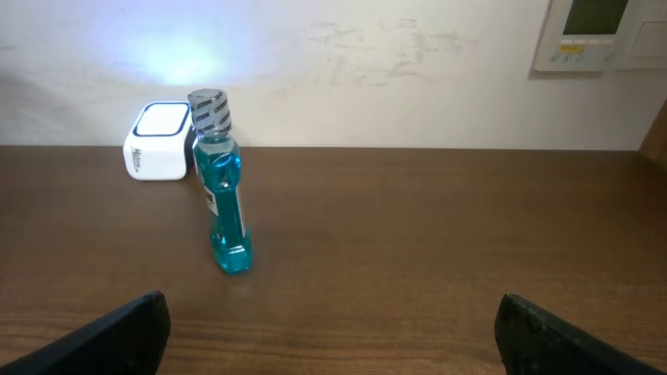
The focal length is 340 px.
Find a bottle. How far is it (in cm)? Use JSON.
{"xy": [216, 150], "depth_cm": 27.8}
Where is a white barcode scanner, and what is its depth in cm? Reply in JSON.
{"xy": [161, 136], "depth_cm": 49.7}
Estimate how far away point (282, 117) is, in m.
0.61
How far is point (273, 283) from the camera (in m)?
0.33
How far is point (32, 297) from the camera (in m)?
0.32
